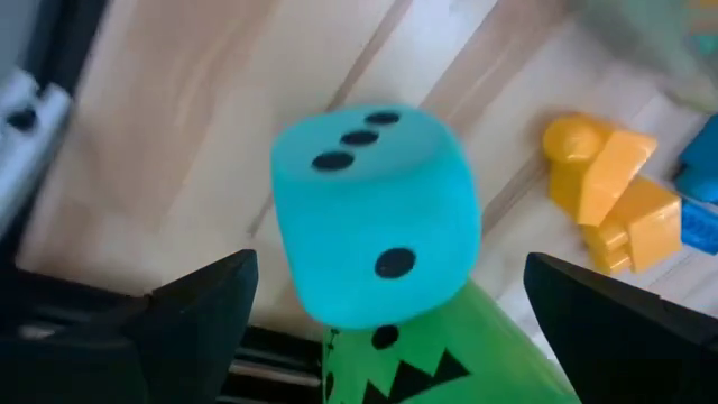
The arm brings its fingertips to the cyan die at (376, 216) by translating the gripper 0.5cm to the left, 0.6cm up and 2.4cm forward.
